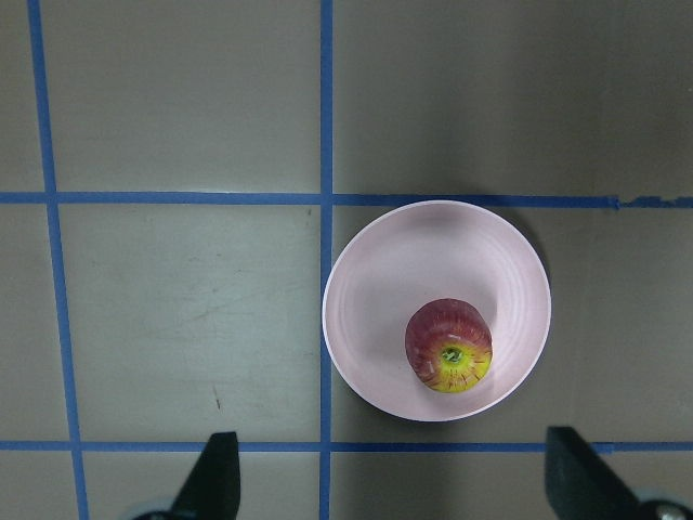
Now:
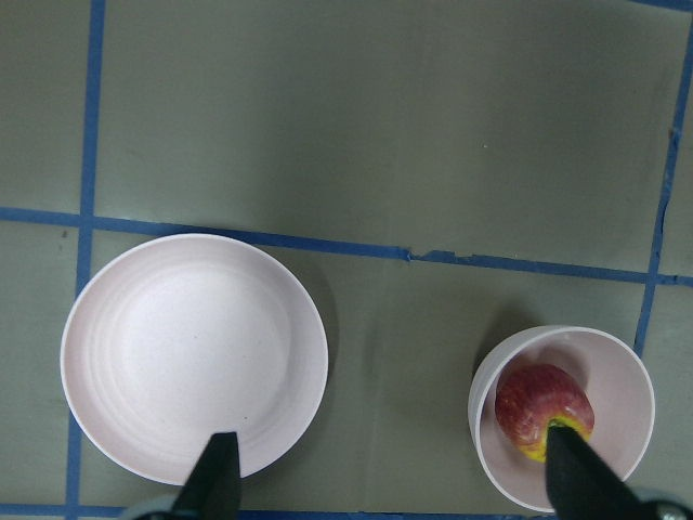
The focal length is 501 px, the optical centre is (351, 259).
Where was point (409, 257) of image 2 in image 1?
[617, 205]
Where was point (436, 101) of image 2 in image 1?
[640, 51]
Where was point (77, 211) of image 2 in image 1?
[318, 192]
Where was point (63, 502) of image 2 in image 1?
[318, 439]
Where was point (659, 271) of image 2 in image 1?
out of view
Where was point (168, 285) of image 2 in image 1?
[399, 248]
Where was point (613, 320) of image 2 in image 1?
out of view
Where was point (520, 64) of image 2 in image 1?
out of view
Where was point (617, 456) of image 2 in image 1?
out of view
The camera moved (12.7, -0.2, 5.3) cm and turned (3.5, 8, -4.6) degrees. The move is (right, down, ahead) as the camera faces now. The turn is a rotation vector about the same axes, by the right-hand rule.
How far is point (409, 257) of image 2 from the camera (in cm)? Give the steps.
Same point in image 1: (617, 205)
Lens distortion: small
With the camera's turn undone = (617, 205) rotated by (-3.5, -8, 4.6) degrees = (534, 256)
Parallax in x = 534 - 409 = 125 px
Pixels from centre = 534 - 351 = 183 px
Depth = (focal length * move right - pixels from centre * move ahead) / parallax = (501 * 12.7 - 183 * 5.3) / 125 = (6362.7 - 969.9) / 125 = 5392.8 / 125 = 43.1 cm
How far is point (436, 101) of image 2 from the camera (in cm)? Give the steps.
Same point in image 1: (640, 51)
Lens distortion: small
With the camera's turn undone = (640, 51) rotated by (-3.5, -8, 4.6) degrees = (561, 117)
Parallax in x = 561 - 436 = 125 px
Pixels from centre = 561 - 351 = 210 px
Depth = (focal length * move right - pixels from centre * move ahead) / parallax = (501 * 12.7 - 210 * 5.3) / 125 = (6362.7 - 1113) / 125 = 5249.7 / 125 = 42.0 cm
